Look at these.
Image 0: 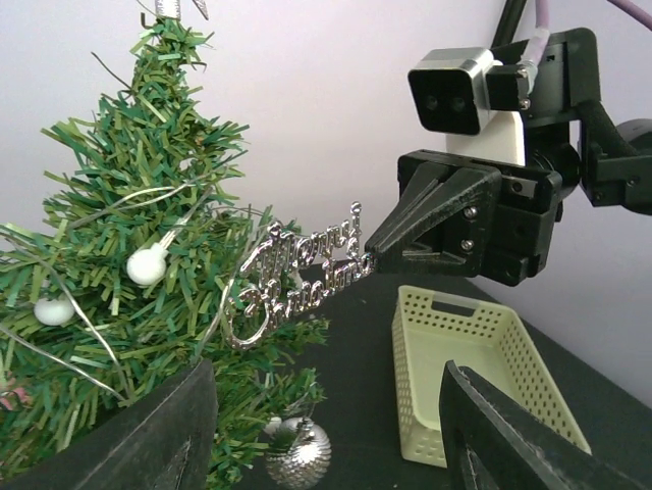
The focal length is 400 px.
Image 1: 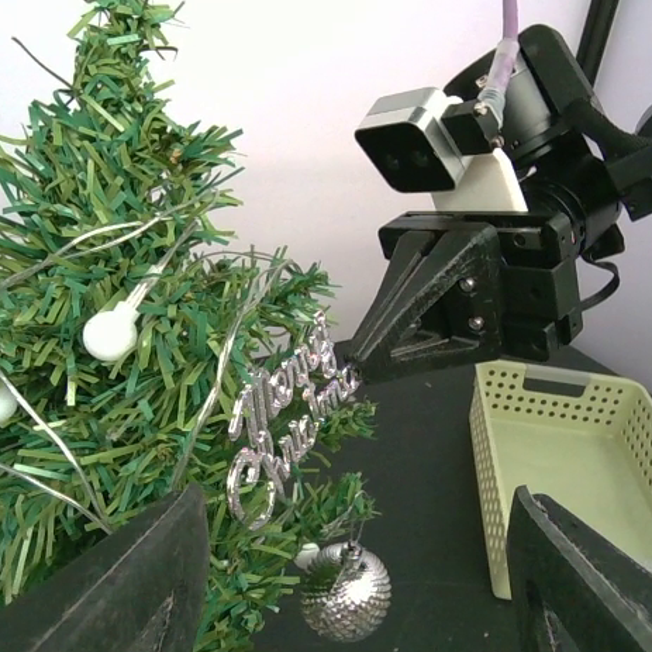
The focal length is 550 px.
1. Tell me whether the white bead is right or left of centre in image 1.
Left.
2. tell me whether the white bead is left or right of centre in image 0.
Left.
